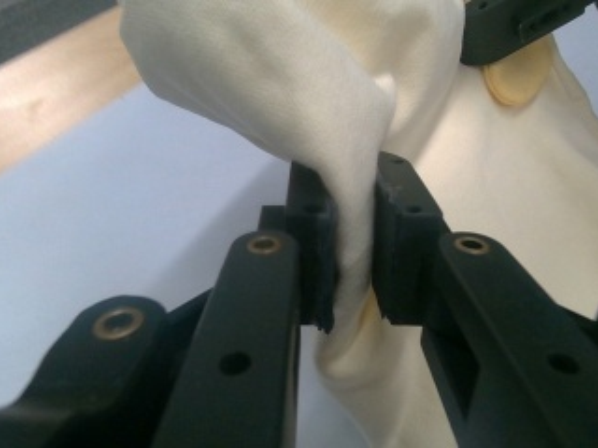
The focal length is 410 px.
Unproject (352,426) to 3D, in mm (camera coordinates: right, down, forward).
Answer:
(23, 88, 174)

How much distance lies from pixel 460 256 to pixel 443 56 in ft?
0.226

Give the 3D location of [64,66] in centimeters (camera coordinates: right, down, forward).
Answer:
(-16.4, -11.0, 28.7)

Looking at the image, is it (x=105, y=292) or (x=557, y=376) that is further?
(x=105, y=292)

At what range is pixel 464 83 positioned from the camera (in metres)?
0.142

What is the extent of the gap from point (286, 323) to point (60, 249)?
18.6cm

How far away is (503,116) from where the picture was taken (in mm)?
157

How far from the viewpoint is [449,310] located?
0.245ft

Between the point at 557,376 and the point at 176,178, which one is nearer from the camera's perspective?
the point at 557,376

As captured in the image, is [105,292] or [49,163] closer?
[105,292]

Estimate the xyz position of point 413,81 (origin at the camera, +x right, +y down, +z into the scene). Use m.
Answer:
(0.032, -0.039, 0.109)

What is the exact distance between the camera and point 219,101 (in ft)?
0.300

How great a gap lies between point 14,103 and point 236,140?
0.152m

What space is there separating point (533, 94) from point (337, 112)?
109mm

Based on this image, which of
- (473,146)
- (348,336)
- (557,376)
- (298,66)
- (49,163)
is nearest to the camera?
(557,376)

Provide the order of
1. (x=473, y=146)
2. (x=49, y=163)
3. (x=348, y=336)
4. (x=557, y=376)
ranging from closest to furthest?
(x=557, y=376) → (x=348, y=336) → (x=473, y=146) → (x=49, y=163)

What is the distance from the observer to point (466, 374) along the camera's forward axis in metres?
0.071

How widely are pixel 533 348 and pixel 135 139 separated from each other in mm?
233

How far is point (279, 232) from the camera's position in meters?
0.082

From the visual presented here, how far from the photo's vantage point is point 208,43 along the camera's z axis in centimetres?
8.0

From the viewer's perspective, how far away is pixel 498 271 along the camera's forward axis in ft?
0.221

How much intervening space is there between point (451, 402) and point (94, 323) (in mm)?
62

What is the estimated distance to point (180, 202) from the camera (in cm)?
22.0
